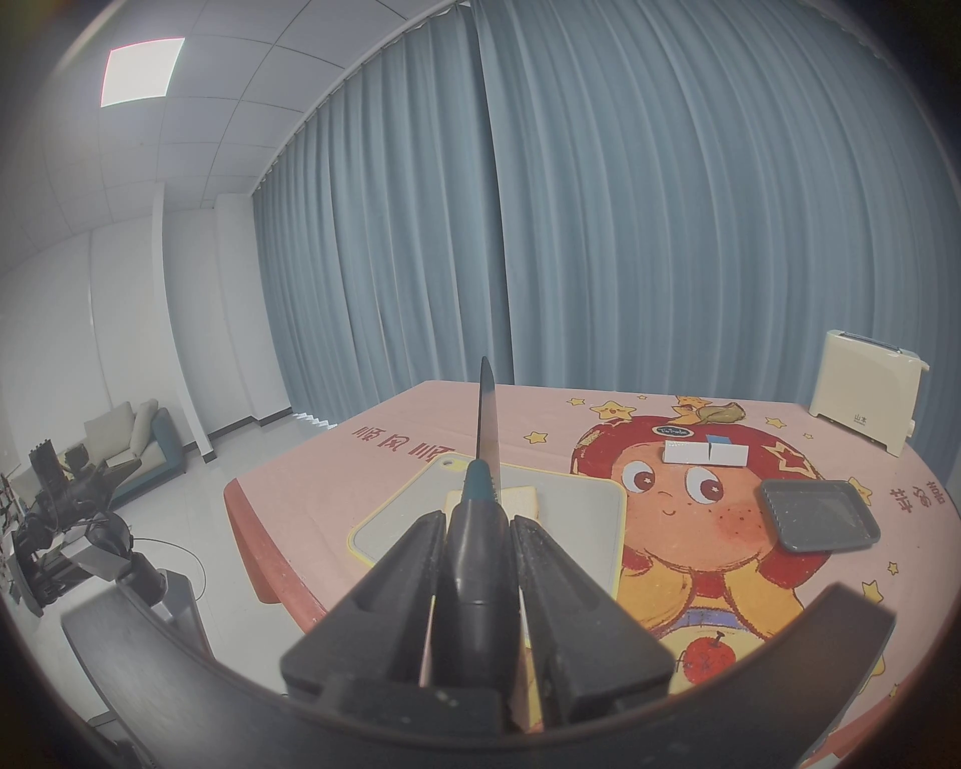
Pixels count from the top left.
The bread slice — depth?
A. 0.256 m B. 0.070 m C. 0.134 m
A
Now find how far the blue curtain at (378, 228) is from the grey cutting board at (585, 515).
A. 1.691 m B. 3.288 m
A
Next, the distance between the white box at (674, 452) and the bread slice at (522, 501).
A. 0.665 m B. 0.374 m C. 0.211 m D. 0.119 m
C
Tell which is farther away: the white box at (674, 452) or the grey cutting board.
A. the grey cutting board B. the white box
B
